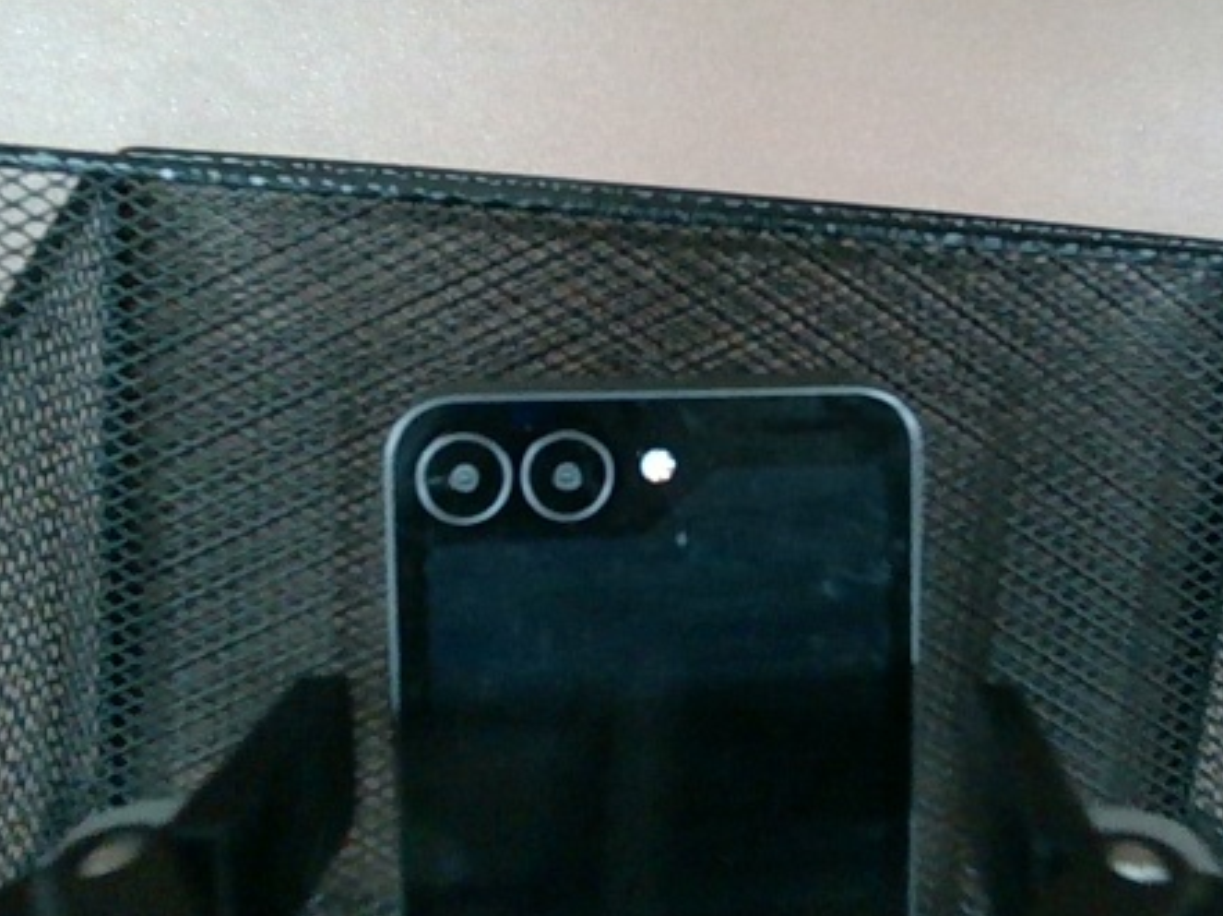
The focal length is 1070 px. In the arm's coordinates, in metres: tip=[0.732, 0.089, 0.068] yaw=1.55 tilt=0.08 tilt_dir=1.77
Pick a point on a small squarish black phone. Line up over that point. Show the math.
Small squarish black phone: pixel (654, 682)
Spot straight below the gripper: (669, 712)
Error right in the picture: about -0.002 m
Error up in the picture: about 0.012 m
Picture right, in the arm's axes = (cos(yaw), sin(yaw)) = (cos(1.55), sin(1.55)) = (0.021, 1.000)
Picture up, in the arm's axes = (-sin(yaw), cos(yaw)) = (-1.000, 0.021)
Move = error right * picture right + error up * picture up = -0.002 * (0.021, 1.000) + 0.012 * (-1.000, 0.021) = (-0.012, -0.002) m
New position = tip + move = (0.732, 0.089) + (-0.012, -0.002) = (0.720, 0.087) m
Distance to move = sqrt((-0.012)^2 + (-0.002)^2) = 0.012 m
Lined up before the move (within 0.02 m)? 0.012 < 0.02, so yes
